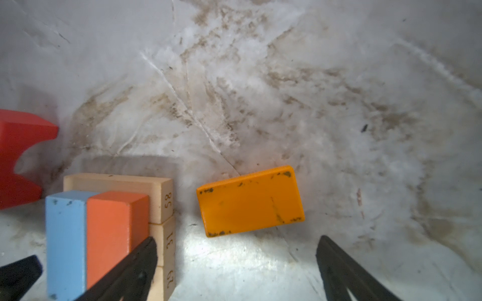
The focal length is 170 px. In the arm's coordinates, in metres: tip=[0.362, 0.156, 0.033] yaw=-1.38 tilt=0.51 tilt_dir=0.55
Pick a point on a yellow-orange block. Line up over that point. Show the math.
Yellow-orange block: at (250, 201)
Spot straight below the gripper: (240, 230)
Gap right in the image ~ 0.008 m
Gap up in the image ~ 0.023 m
Image right, in the arm's axes = (cos(yaw), sin(yaw)) = (cos(-1.38), sin(-1.38)) = (0.190, -0.982)
Image up, in the arm's axes = (-sin(yaw), cos(yaw)) = (0.982, 0.190)
Move = gap right * image right + gap up * image up = 0.008 * (0.190, -0.982) + 0.023 * (0.982, 0.190) = (0.024, -0.003) m
Goal = tip + move = (0.362, 0.156) + (0.024, -0.003) = (0.386, 0.153) m
Length of the move = sqrt(0.024**2 + (-0.003)**2) = 0.024 m
Lined up to begin with (within 0.02 m)? 0.024 >= 0.02, so no
